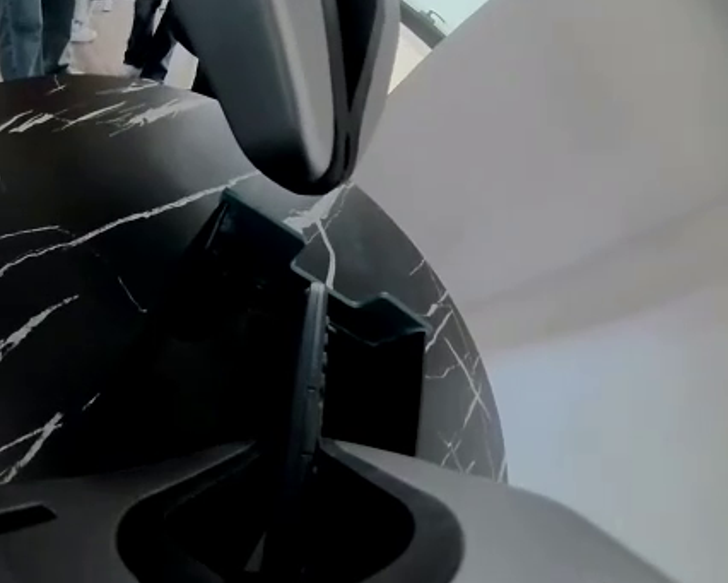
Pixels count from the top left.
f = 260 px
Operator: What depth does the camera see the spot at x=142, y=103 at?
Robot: The spot at x=142, y=103 appears at a camera distance of 13.0 cm.
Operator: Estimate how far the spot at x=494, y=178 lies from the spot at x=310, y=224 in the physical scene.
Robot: Measured in 3D, the distance from the spot at x=310, y=224 to the spot at x=494, y=178 is 116.9 cm.
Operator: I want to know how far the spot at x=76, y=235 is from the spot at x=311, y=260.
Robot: The Euclidean distance from the spot at x=76, y=235 to the spot at x=311, y=260 measures 14.6 cm.
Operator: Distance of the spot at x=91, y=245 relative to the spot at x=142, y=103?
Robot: The direct distance between the spot at x=142, y=103 and the spot at x=91, y=245 works out to 13.5 cm.
